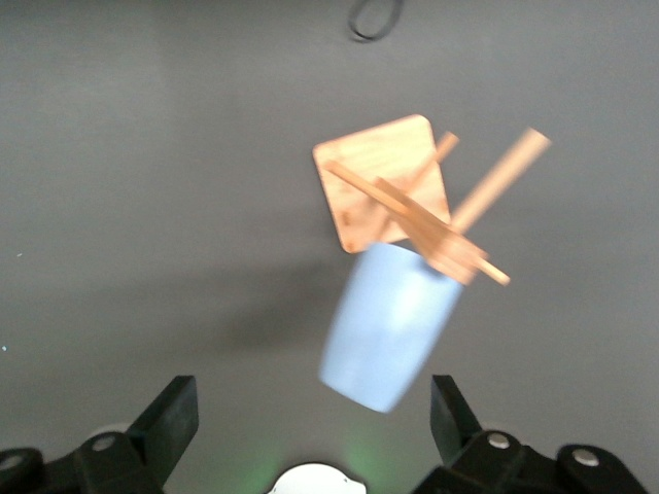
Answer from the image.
The distance separating the cup at column 389, row 324 and the point at column 165, row 148 is roughly 16.9 inches.
The distance separating the point at column 441, row 292 and the rack at column 386, row 180 is roughly 12.4 inches.
The distance separating the point at column 143, row 182 and the point at column 566, row 23 is roughly 24.1 inches.
The distance separating the point at column 486, row 41 and the point at column 300, row 109 is roughly 10.4 inches.
Along the camera's viewing axis, the rack at column 386, row 180 is 22.0 inches out.
The depth of the cup at column 389, row 324 is 10.6 inches.
The picture puts the point at column 165, row 148 at a depth of 21.5 inches.
